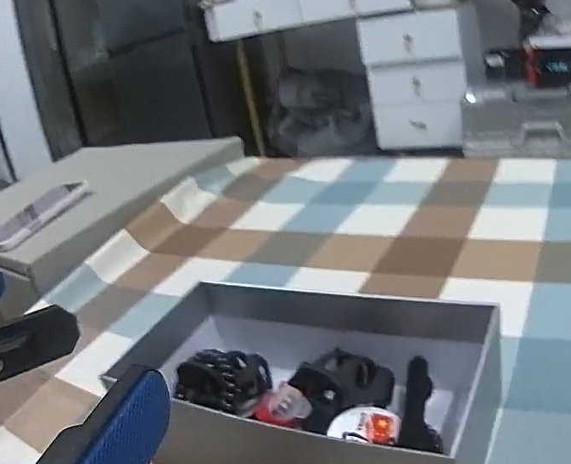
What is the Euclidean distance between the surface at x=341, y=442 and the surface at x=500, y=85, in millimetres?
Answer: 1393 millimetres
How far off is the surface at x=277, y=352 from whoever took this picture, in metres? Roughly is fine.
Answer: 0.32 metres
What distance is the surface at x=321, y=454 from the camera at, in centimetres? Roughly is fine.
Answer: 19 centimetres
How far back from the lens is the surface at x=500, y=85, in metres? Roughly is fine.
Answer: 1.35 metres
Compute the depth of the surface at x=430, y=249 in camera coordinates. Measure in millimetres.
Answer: 423 millimetres
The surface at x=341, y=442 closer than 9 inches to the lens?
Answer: yes
